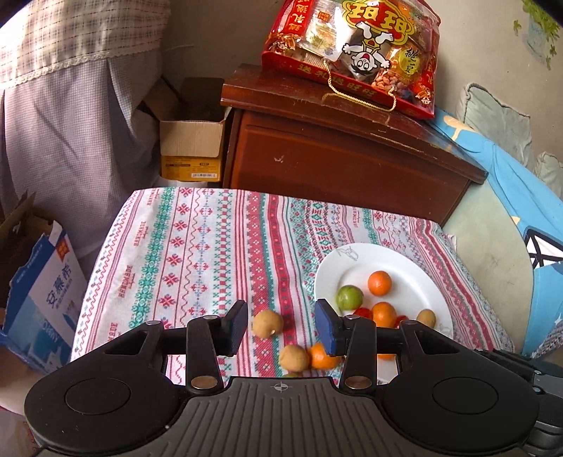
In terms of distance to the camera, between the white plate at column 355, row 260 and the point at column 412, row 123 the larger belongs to the point at column 412, row 123.
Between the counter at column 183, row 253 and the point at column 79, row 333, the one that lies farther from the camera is the counter at column 183, row 253.
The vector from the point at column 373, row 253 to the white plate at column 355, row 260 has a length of 0.036 meters.
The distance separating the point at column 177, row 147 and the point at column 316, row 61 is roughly 0.330 meters.
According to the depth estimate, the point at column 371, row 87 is 0.465 meters from the camera.
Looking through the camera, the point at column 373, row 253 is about 0.363 meters away.
